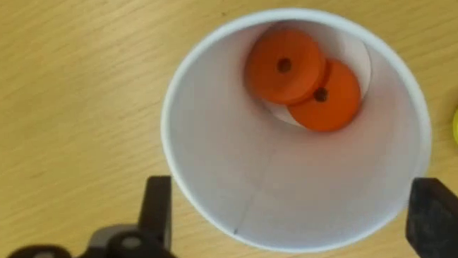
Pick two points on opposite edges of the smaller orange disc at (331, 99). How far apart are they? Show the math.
True size ≈ 3.5 cm
Opposite edges: (307, 128), (354, 74)
Size in the image = sqrt((354 - 307)^2 + (128 - 74)^2) = 72 px
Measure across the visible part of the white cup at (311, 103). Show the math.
True size ≈ 8.8 cm
Opposite edges: (233, 236), (357, 25)
Size in the image = sqrt((357 - 233)^2 + (236 - 25)^2) = 245 px
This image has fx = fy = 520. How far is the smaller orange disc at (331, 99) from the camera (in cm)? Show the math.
Distance = focal length * true size / size in the image = 520 * 3.5 / 72 = 25.3 cm
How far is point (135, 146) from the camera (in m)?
0.320
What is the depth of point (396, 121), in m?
0.203
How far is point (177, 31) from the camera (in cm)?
28.8
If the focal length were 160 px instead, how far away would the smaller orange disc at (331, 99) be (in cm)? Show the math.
Distance = focal length * true size / size in the image = 160 * 3.5 / 72 = 7.8 cm
